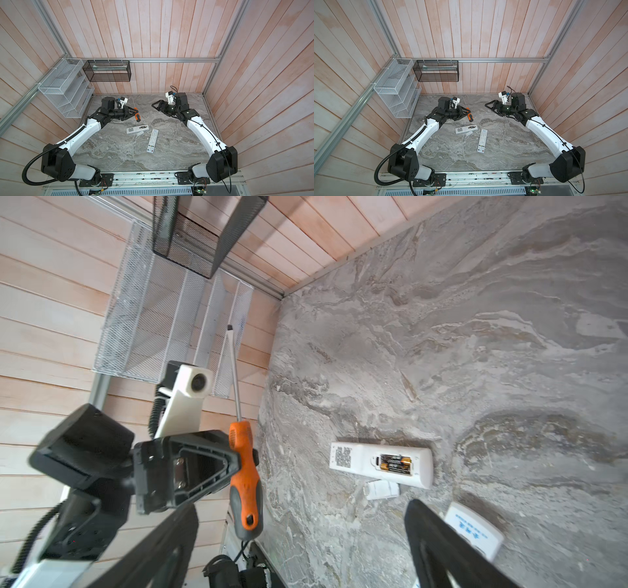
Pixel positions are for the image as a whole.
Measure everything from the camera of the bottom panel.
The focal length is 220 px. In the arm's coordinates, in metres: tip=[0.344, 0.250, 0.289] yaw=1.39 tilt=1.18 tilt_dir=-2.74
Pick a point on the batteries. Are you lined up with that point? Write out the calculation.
Batteries: at (394, 463)
Where the gripper would land if it went straight down: (492, 498)
Gap right in the picture ≈ -0.100 m
Gap up in the picture ≈ 0.044 m
Picture right, in the arm's axes = (cos(yaw), sin(yaw)) = (cos(1.39), sin(1.39)) = (0.180, 0.984)
Picture up, in the arm's axes = (-sin(yaw), cos(yaw)) = (-0.984, 0.180)
Move = gap right * picture right + gap up * picture up = -0.100 * (0.180, 0.984) + 0.044 * (-0.984, 0.180) = (-0.061, -0.090) m
New position = tip + move = (0.344, 0.250) + (-0.061, -0.090) = (0.283, 0.160) m
Distance to move = sqrt((-0.061)^2 + (-0.090)^2) = 0.109 m
Lined up (within 0.02 m)? 0.109 >= 0.02, so no
